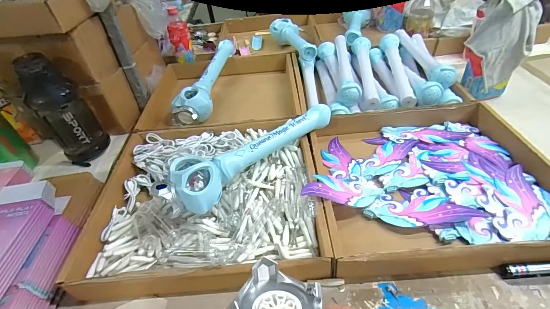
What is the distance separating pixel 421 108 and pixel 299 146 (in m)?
0.290

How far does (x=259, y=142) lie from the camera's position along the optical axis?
53.9 centimetres

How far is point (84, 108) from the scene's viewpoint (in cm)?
64.9

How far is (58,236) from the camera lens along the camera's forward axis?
0.470m

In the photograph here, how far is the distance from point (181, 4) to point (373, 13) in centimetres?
94.8

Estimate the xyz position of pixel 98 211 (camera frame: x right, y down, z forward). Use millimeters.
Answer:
(-298, 96, 499)

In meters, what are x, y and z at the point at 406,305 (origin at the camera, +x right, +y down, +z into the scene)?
(0.175, 0.201, 0.392)

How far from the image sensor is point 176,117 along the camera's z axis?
71.7 cm

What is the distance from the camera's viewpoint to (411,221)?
467 mm

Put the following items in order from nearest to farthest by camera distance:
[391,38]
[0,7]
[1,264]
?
1. [1,264]
2. [0,7]
3. [391,38]

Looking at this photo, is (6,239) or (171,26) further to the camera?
(171,26)

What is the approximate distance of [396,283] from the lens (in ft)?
1.374

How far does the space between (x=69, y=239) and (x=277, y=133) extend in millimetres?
396

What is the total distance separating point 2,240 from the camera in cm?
40.6

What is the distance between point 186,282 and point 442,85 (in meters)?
0.640

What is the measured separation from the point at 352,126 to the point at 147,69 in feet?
1.944

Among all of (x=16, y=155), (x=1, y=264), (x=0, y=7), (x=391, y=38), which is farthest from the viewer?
(x=391, y=38)

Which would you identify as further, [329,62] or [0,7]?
[329,62]

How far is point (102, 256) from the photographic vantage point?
0.464m

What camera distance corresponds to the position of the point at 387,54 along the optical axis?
825mm

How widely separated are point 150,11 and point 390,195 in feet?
2.510

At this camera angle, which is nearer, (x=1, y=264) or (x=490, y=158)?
(x=1, y=264)

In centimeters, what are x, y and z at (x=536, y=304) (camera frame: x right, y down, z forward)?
(33.4, 19.1, 37.6)
